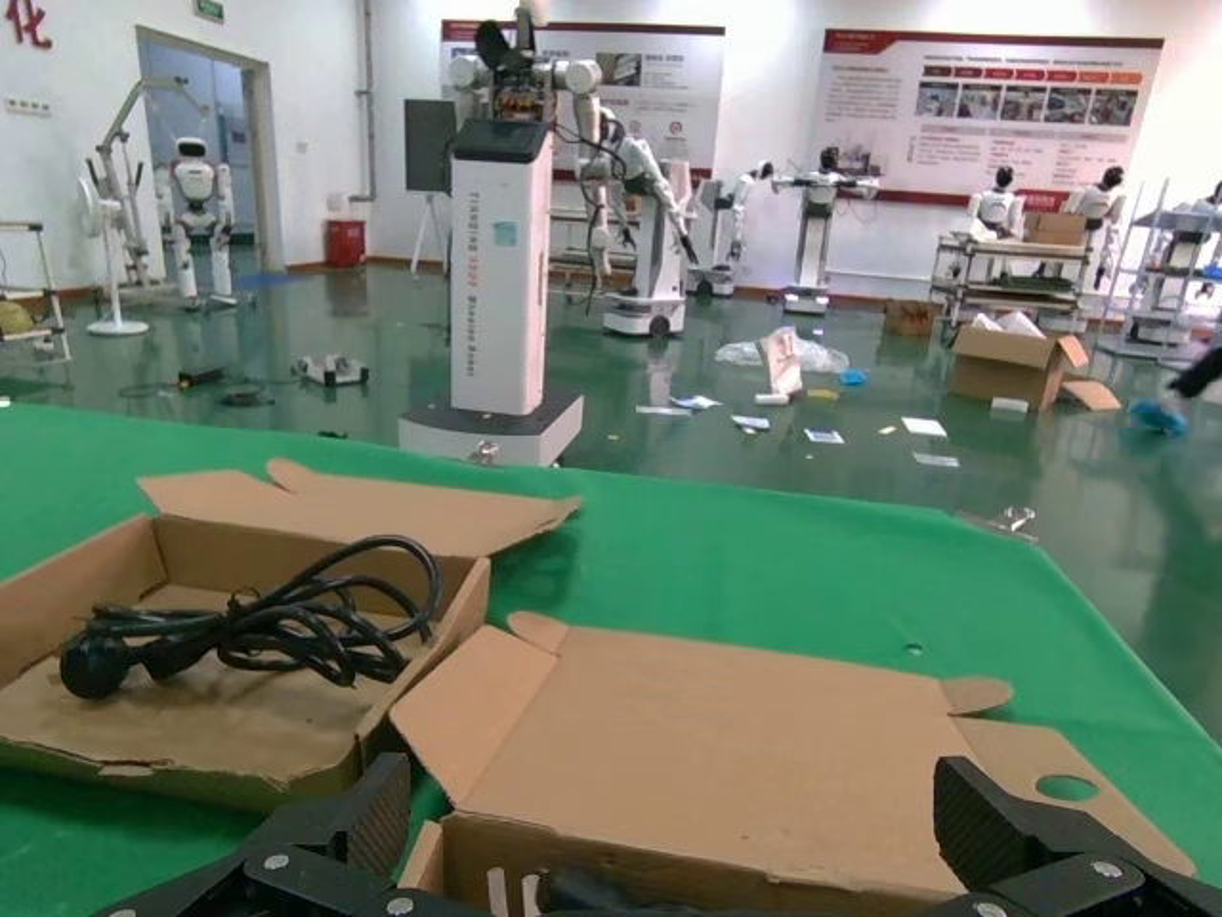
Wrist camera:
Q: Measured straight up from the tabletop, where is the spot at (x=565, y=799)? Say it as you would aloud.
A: forty-nine millimetres
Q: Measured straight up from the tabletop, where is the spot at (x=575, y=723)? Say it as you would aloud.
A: thirty-two millimetres
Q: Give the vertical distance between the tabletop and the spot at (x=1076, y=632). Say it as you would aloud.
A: zero millimetres
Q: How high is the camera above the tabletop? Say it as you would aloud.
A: two hundred eighty-seven millimetres
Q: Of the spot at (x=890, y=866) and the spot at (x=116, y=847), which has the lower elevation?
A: the spot at (x=116, y=847)
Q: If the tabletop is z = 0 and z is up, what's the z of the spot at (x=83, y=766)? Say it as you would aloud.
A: thirty-eight millimetres
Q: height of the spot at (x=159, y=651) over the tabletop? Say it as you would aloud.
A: thirty millimetres
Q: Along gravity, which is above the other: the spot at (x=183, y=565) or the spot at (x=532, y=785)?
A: the spot at (x=532, y=785)
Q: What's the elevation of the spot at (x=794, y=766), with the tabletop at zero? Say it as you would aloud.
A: twenty-nine millimetres
